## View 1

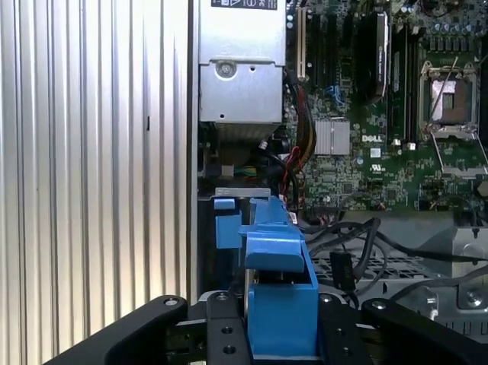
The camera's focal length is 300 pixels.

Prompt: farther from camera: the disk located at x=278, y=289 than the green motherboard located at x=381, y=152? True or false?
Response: False.

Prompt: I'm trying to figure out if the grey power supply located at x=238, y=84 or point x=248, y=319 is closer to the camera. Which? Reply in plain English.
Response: It's point x=248, y=319.

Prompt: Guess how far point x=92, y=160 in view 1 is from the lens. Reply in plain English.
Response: It's 14.9 inches away.

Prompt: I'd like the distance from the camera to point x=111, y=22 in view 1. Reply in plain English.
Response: About 14.9 inches from the camera.

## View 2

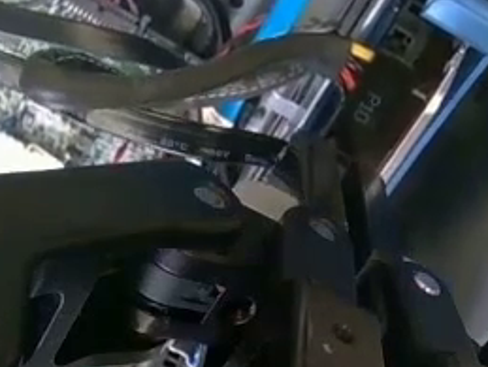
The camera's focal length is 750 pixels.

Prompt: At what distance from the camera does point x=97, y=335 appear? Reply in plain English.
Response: Somewhere near 4.1 inches.

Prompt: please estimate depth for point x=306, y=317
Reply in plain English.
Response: That's 3.6 inches.

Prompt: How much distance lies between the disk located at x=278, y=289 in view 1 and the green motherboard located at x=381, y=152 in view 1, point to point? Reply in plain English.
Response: Just about 13.1 inches.

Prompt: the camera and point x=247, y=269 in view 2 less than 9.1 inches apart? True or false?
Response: True.

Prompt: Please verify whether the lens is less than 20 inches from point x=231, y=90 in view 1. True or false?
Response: True.

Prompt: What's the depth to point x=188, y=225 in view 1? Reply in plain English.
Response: Point x=188, y=225 in view 1 sits about 8.9 inches away.

